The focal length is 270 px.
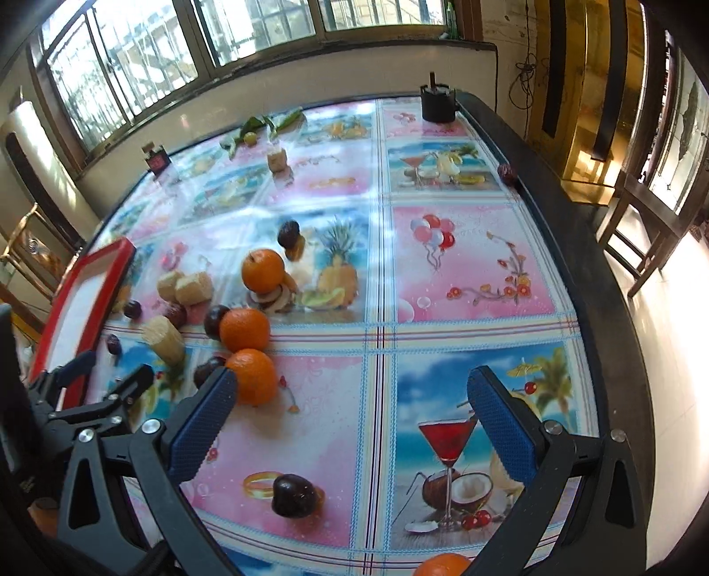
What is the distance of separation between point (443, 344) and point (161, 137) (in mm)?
1671

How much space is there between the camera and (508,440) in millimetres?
67

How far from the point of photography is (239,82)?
0.888 m

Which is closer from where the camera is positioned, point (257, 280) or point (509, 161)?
point (257, 280)

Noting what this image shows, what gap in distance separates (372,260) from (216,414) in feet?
0.537

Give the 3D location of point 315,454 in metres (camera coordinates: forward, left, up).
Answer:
(0.139, 0.021, -0.095)

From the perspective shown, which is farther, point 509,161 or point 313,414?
point 509,161

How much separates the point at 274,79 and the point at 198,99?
0.403 meters

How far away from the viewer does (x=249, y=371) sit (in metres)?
0.146

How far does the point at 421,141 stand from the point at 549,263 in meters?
0.242

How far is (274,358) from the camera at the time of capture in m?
0.182

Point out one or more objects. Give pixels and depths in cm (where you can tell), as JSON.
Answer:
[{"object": "tray", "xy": [111, 266]}, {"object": "lone dark plum", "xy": [293, 494], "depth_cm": 10.9}]

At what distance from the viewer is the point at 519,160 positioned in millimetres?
262

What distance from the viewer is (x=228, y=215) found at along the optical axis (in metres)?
0.293

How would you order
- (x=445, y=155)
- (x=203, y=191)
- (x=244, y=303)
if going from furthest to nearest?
(x=203, y=191) > (x=445, y=155) > (x=244, y=303)

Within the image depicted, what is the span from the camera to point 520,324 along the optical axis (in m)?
0.160

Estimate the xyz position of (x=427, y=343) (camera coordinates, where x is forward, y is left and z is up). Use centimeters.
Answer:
(16.8, -4.9, -3.3)

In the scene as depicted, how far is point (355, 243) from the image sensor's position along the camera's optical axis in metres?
0.230
